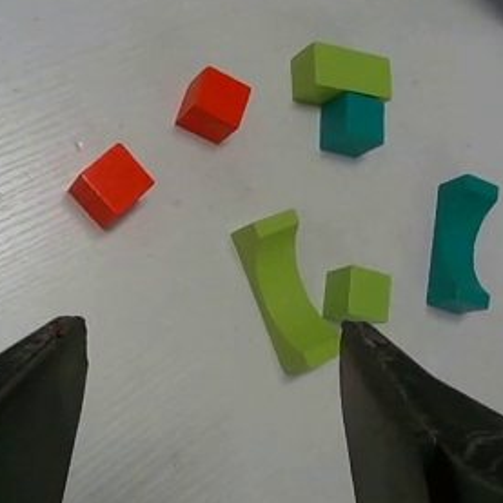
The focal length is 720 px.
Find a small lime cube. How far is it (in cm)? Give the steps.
Position in the image: (358, 293)
Edge pixels: (326, 293), (389, 296)
Size in the image = sqrt((389 - 326)^2 + (296 - 293)^2) = 63 px
Real size: about 3.2 cm
Distance = focal length * real size / size in the image = 720 * 3.2 / 63 = 36.6 cm
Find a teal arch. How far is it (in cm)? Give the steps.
Position in the image: (462, 244)
Edge pixels: (456, 313), (468, 176)
Size in the image = sqrt((468 - 456)^2 + (313 - 176)^2) = 138 px
Real size: about 7.9 cm
Distance = focal length * real size / size in the image = 720 * 7.9 / 138 = 41.2 cm
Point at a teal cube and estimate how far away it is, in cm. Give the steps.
Position in the image: (353, 128)
Edge pixels: (320, 125), (384, 125)
Size in the image = 384 - 320 = 64 px
Real size: about 3.4 cm
Distance = focal length * real size / size in the image = 720 * 3.4 / 64 = 38.2 cm
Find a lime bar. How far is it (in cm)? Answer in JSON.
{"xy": [340, 73], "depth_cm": 38.0}
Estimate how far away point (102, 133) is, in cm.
34.0
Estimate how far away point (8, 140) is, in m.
0.320
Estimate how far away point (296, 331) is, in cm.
35.1
